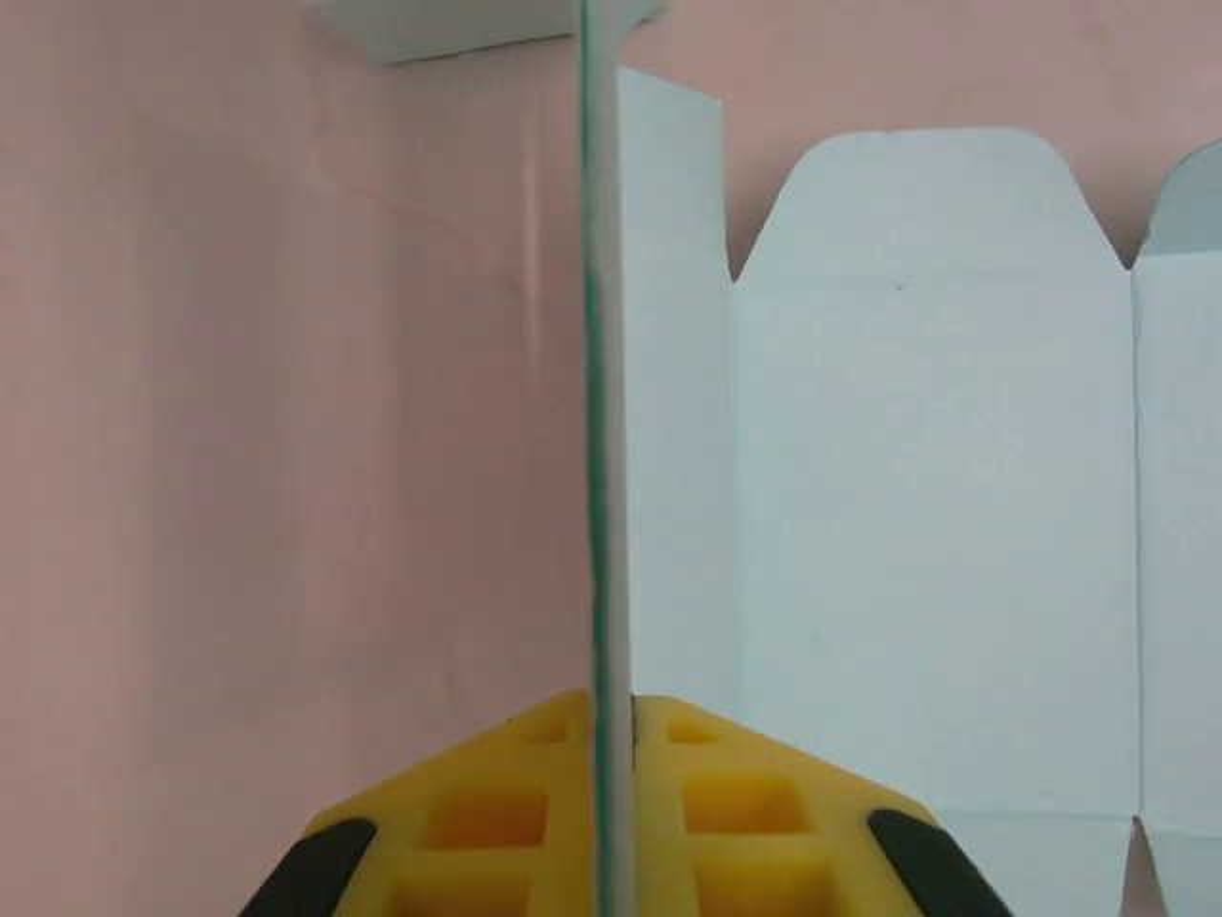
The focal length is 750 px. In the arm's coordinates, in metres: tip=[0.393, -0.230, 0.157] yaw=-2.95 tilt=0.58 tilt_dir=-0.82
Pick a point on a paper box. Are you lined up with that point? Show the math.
Paper box: at (927, 444)
Where the gripper would land: (768, 597)
Offset right in the image ≈ 0.042 m
Offset up in the image ≈ 0.042 m
Image right, in the arm's axes = (cos(yaw), sin(yaw)) = (cos(-2.95), sin(-2.95)) = (-0.982, -0.190)
Image up, in the arm's axes = (-sin(yaw), cos(yaw)) = (0.190, -0.982)
Move = offset right * image right + offset up * image up = 0.042 * (-0.982, -0.190) + 0.042 * (0.190, -0.982) = (-0.033, -0.049) m
Goal = tip + move = (0.393, -0.230) + (-0.033, -0.049) = (0.360, -0.279) m
Distance to move = sqrt((-0.033)^2 + (-0.049)^2) = 0.059 m
Lined up (within 0.02 m)? 0.059 >= 0.02, so no
